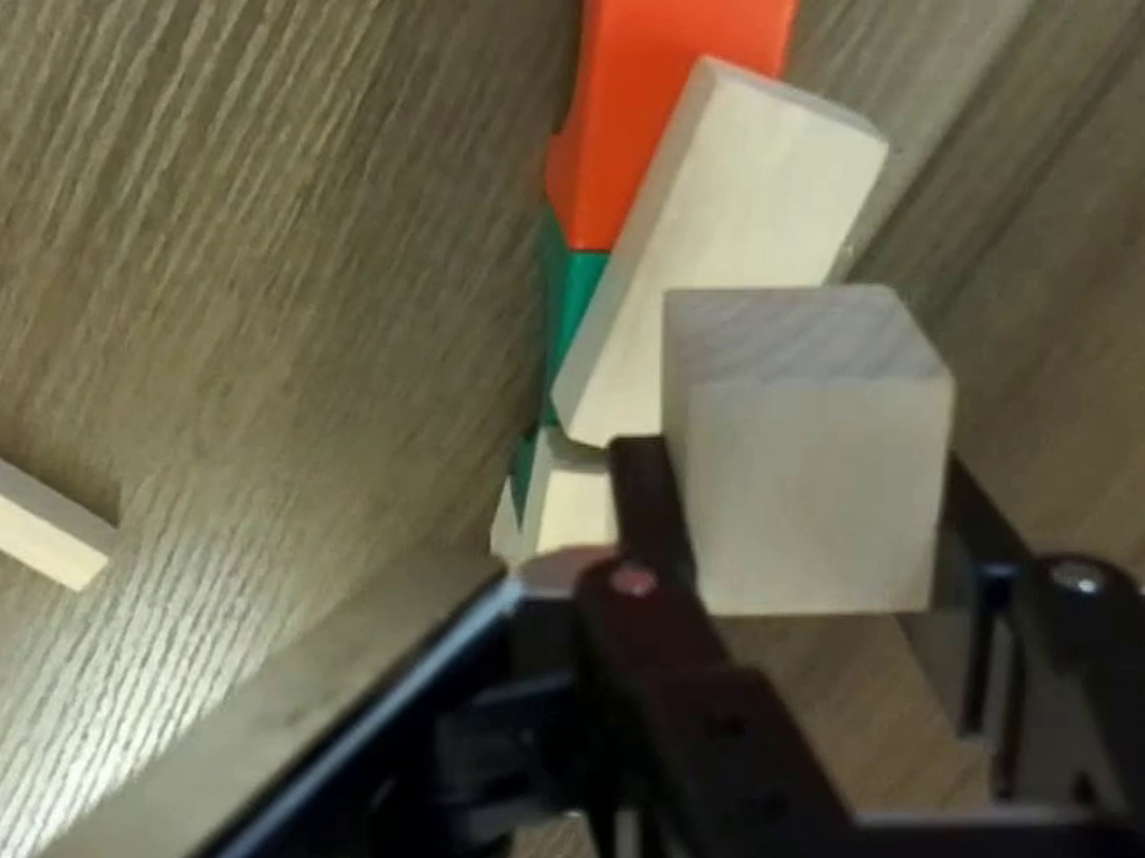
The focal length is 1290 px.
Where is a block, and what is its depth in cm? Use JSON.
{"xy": [806, 378], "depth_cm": 14.5}
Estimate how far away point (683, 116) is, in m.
0.188
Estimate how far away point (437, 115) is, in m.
0.217
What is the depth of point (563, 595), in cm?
13.1
